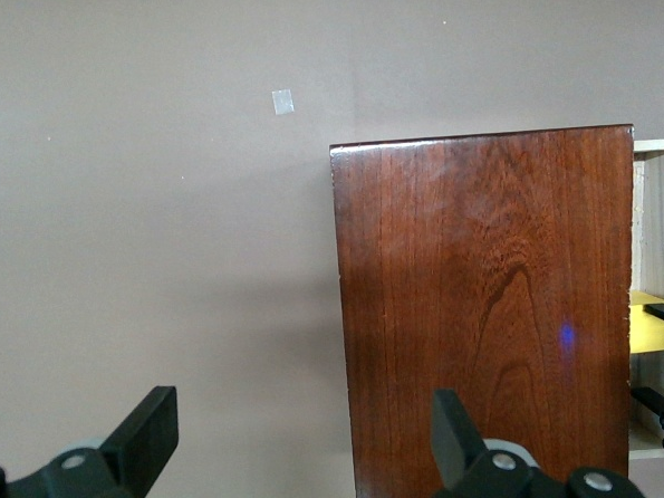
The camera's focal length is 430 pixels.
(1) How far should you strafe to line up with the yellow block? Measure in cm. Count left as positive.
Solution: -32.1
(2) How far must the end effector move forward until its tips are level with the yellow block? Measure in cm.
Solution: 25.3
